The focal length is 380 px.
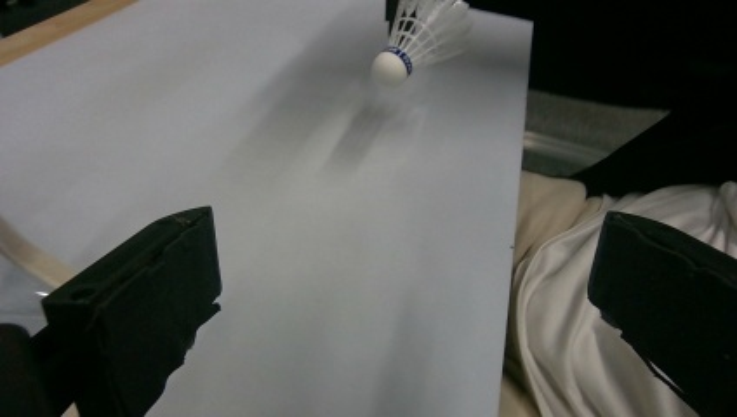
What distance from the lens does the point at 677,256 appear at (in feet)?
0.22

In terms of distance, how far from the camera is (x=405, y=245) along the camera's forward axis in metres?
0.26

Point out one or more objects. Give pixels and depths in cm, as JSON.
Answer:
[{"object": "shuttlecock", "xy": [418, 33], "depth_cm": 26.5}]

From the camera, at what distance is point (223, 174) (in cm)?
28.9

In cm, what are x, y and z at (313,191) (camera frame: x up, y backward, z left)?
(1.3, -28.2, 4.1)

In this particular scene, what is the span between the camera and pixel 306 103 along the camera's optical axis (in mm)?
357

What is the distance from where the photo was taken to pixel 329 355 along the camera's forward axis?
0.669ft

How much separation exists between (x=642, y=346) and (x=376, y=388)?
0.14 m

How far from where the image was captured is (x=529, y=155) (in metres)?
1.28

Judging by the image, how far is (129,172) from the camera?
285 millimetres

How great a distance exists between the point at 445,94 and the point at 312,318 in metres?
0.27

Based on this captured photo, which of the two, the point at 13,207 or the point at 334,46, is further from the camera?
the point at 334,46

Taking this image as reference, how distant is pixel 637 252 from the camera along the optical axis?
0.08 m

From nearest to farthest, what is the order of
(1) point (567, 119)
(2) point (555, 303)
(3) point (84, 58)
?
(2) point (555, 303), (3) point (84, 58), (1) point (567, 119)

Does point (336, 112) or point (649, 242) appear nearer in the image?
point (649, 242)

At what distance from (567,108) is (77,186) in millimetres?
1588

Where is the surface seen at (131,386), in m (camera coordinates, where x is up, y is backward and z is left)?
(-0.029, -0.061, 0.039)

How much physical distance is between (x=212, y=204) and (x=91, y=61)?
26.1 cm
